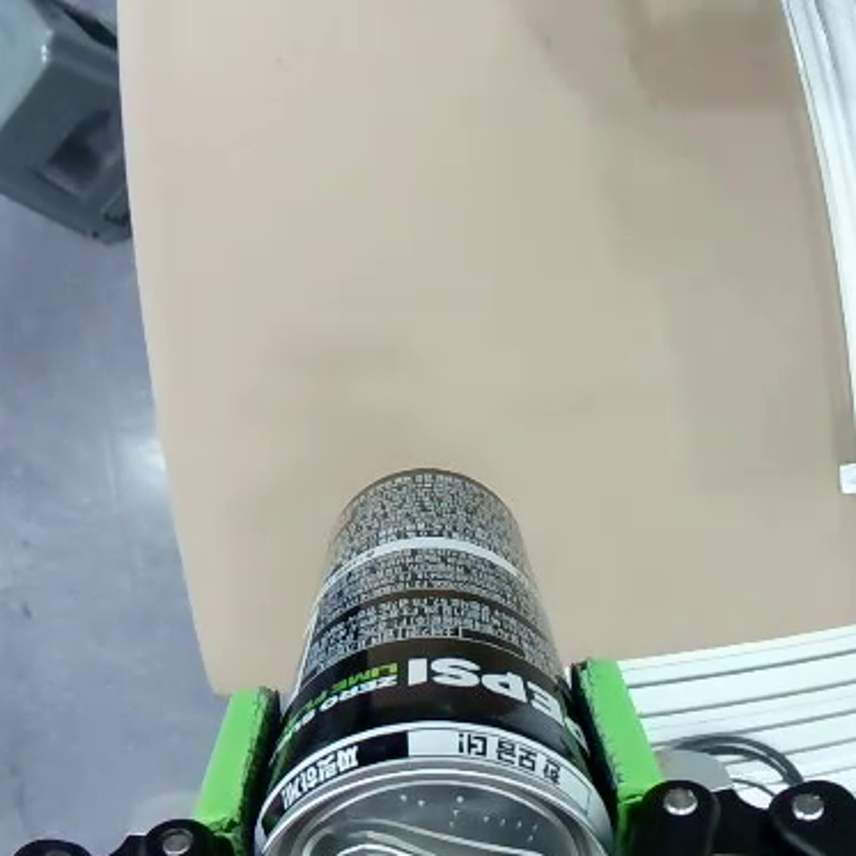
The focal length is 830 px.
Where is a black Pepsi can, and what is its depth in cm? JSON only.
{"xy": [416, 643], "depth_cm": 13.9}
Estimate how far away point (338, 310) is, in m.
0.555
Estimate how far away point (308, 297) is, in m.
0.556
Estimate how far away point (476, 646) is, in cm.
14.0
